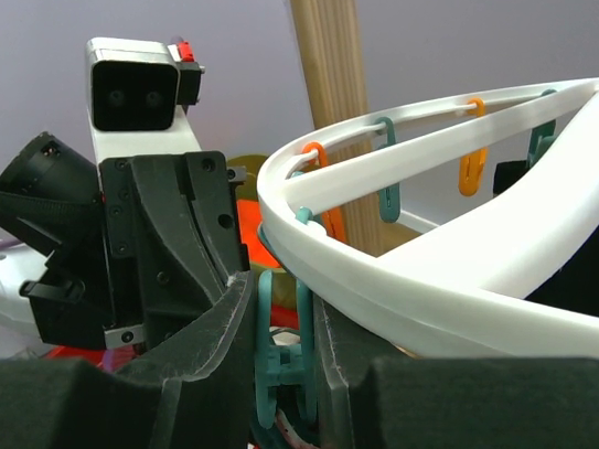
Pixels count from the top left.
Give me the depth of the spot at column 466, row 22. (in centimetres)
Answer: 62.2
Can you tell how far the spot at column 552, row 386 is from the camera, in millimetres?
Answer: 33
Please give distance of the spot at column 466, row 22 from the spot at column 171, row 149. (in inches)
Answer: 22.0
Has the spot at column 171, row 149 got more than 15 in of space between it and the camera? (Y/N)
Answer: N
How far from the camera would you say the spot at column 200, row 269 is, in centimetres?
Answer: 18.2
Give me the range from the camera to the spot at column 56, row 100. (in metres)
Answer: 0.691
